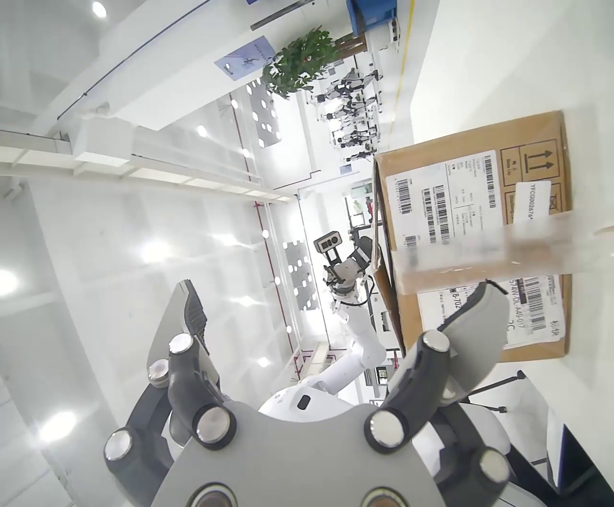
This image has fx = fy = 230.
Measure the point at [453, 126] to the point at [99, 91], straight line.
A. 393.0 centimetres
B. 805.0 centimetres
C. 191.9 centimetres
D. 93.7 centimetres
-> A
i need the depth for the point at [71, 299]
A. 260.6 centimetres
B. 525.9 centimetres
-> A
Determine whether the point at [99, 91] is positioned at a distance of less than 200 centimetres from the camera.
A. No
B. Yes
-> A
